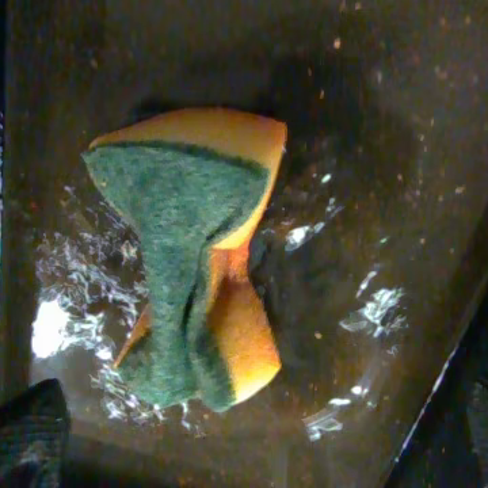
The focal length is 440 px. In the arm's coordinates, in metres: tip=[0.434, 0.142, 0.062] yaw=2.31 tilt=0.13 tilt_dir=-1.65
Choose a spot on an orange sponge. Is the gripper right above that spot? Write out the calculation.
Orange sponge: pixel (198, 258)
Spot straight below the gripper: (285, 275)
Gap right in the image: about -0.023 m
Gap up in the image: about 0.017 m
Image right, in the arm's axes = (cos(yaw), sin(yaw)) = (cos(2.31), sin(2.31)) = (-0.674, 0.739)
Image up, in the arm's axes = (-sin(yaw), cos(yaw)) = (-0.739, -0.674)
Move = gap right * image right + gap up * image up = -0.023 * (-0.674, 0.739) + 0.017 * (-0.739, -0.674) = (0.003, -0.028) m
New position = tip + move = (0.434, 0.142) + (0.003, -0.028) = (0.437, 0.114) m
Distance to move = sqrt(0.003^2 + (-0.028)^2) = 0.028 m
Lined up (within 0.02 m)? 0.028 >= 0.02, so no
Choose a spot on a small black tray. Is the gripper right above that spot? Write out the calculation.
Small black tray: pixel (433, 161)
Spot straight below the gripper: (285, 275)
Gap right in the image: about 0.045 m
Gap up in the image: about 0.042 m
Image right, in the arm's axes = (cos(yaw), sin(yaw)) = (cos(2.31), sin(2.31)) = (-0.674, 0.739)
Image up, in the arm's axes = (-sin(yaw), cos(yaw)) = (-0.739, -0.674)
Move = gap right * image right + gap up * image up = 0.045 * (-0.674, 0.739) + 0.042 * (-0.739, -0.674) = (-0.061, 0.005) m
New position = tip + move = (0.434, 0.142) + (-0.061, 0.005) = (0.373, 0.147) m
Distance to move = sqrt((-0.061)^2 + 0.005^2) = 0.061 m
Lined up (within 0.02 m)? 0.061 >= 0.02, so no
